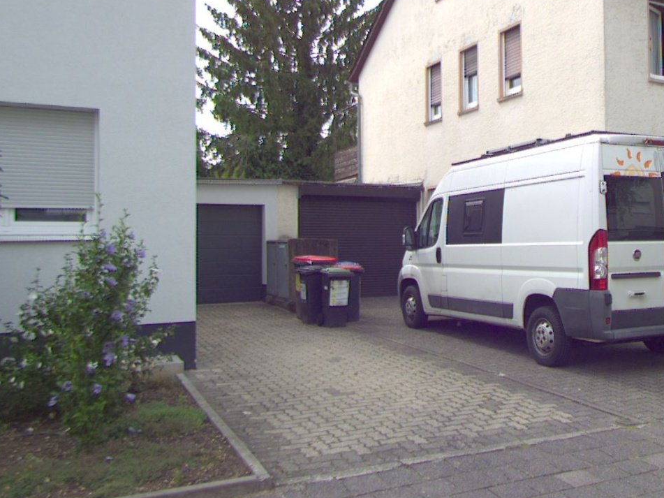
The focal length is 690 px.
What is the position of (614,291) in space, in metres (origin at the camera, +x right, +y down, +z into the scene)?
(2.86, 0.42, 6.73)

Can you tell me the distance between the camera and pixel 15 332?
6.07 metres

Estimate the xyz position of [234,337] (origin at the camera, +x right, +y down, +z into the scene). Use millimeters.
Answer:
(-1363, 1216, 10414)

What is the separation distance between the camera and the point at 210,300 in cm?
1483

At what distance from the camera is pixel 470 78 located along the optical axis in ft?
47.6

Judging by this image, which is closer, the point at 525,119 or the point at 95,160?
the point at 95,160

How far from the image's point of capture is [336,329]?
1094 centimetres

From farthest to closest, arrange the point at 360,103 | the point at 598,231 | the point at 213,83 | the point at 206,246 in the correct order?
the point at 213,83
the point at 360,103
the point at 206,246
the point at 598,231

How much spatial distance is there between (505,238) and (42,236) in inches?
198

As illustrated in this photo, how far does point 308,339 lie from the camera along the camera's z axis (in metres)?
10.0

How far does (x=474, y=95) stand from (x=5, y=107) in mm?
9512

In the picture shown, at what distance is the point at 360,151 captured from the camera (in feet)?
64.0

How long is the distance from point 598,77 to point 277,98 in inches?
754

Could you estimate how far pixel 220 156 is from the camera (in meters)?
30.9

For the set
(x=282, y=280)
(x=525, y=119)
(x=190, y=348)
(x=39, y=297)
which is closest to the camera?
(x=39, y=297)

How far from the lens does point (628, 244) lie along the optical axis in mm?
6917

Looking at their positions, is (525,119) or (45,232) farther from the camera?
(525,119)

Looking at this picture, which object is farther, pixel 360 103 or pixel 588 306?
pixel 360 103

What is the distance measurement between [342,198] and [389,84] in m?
4.09

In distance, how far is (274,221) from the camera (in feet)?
49.3

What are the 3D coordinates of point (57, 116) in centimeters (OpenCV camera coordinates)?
(-284, -134, 772)

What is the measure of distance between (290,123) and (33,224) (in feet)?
69.7

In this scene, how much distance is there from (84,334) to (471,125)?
10.7 m
